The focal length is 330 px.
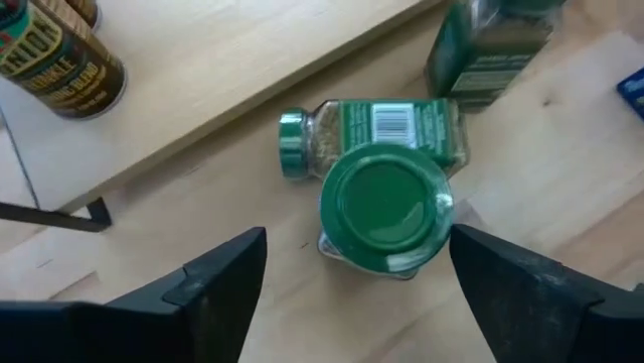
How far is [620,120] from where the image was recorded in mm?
224

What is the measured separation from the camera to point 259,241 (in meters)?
0.098

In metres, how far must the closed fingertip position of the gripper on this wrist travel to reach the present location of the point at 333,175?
0.023

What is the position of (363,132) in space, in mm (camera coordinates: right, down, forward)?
(22, -29, 182)

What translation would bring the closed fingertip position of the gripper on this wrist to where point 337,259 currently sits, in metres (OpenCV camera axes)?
(-0.002, 0.029, 0.100)

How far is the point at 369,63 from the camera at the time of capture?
0.244 metres

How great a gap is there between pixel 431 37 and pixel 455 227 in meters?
0.196

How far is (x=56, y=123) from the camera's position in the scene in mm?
189

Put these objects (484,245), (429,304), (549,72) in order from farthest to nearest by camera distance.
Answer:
(549,72), (429,304), (484,245)

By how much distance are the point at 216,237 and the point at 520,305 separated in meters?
0.184

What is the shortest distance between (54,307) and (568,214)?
256 millimetres

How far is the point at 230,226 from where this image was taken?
21.7cm

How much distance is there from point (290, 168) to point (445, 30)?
122 millimetres

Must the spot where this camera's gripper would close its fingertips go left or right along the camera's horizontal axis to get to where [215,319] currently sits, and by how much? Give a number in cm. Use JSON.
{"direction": "left", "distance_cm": 3.4}

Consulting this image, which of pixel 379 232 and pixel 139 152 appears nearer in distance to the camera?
pixel 379 232

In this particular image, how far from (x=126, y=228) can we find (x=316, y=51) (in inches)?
6.73

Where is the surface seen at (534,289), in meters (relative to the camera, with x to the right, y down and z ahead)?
(0.044, 0.022, 0.068)

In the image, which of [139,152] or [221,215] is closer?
[139,152]

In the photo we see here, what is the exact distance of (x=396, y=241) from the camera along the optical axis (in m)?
0.099

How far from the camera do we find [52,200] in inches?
7.00

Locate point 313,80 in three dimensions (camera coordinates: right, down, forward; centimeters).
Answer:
(-0.8, -7.7, 24.2)

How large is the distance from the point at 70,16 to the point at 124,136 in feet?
0.203

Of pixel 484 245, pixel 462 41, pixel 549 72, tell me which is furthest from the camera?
pixel 549 72

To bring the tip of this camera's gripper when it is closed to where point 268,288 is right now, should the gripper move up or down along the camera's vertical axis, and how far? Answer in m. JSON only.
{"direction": "down", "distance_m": 0.048}

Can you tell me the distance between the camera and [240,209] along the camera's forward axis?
8.63 inches

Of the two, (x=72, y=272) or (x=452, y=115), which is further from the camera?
(x=72, y=272)

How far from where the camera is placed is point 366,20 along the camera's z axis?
0.203 metres
